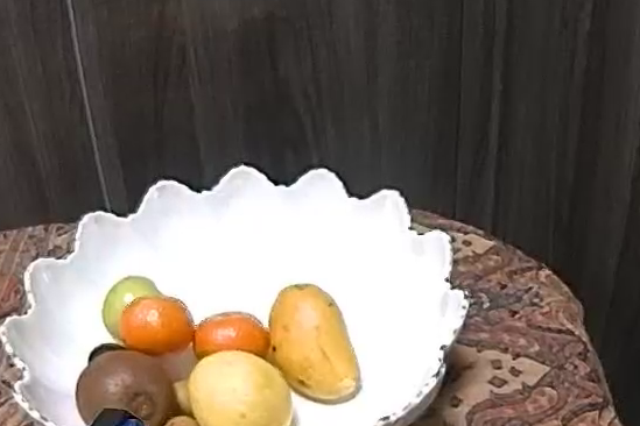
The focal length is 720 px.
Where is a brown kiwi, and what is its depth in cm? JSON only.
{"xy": [124, 378], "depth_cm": 36.6}
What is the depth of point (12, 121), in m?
0.64
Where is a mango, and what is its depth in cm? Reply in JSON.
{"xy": [311, 347], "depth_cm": 41.7}
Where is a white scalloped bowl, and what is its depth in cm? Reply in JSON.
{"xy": [227, 247], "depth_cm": 52.7}
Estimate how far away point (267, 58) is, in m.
0.70
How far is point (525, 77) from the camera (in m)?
0.72
